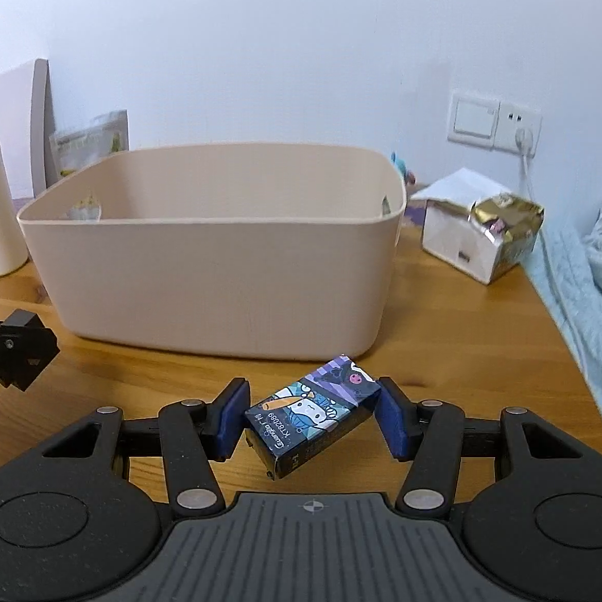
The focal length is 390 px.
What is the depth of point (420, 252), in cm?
43.4
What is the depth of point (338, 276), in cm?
22.4
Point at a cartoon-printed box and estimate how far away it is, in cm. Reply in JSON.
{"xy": [291, 425], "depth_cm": 12.0}
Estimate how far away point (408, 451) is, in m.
0.096
